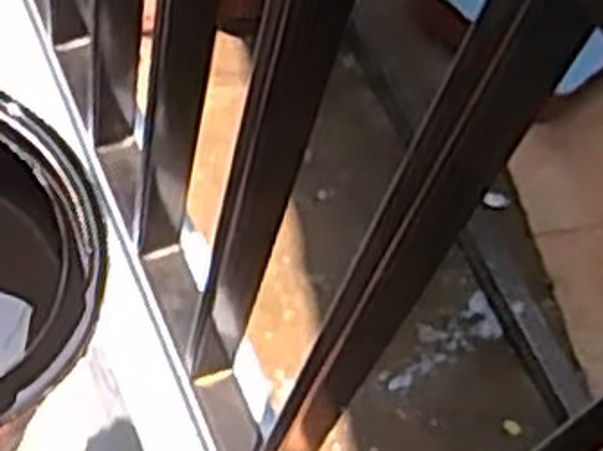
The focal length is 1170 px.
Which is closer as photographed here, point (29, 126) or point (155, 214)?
point (29, 126)

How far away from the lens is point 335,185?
5.038 feet

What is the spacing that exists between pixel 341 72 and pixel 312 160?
0.446 feet

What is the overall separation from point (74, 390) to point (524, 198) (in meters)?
0.646

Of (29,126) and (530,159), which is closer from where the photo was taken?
(29,126)

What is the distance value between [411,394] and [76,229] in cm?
115.7

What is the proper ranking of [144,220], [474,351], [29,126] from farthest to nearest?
1. [474,351]
2. [144,220]
3. [29,126]

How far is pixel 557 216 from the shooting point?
1.567 metres

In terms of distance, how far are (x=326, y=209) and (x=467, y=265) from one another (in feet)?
0.626

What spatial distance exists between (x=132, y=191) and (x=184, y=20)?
30.01 inches

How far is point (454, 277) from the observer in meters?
1.478

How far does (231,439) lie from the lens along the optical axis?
79.7 cm

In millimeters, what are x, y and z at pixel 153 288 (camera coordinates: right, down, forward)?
(-105, 45, 830)

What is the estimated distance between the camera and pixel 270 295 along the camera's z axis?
141.2 centimetres

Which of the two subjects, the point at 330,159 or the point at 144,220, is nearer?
the point at 144,220

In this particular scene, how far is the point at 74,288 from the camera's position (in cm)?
30.9

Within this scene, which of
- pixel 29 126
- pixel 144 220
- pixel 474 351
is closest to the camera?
pixel 29 126

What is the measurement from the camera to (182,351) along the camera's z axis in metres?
0.800

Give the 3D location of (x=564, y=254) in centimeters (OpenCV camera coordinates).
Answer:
(33.5, 3.8, 155.6)

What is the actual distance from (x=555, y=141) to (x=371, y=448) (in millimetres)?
486

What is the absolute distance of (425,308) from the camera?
1477mm

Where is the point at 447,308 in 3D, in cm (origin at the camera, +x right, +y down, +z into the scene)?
(17.9, 10.3, 147.8)

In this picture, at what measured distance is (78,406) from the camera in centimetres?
139.3
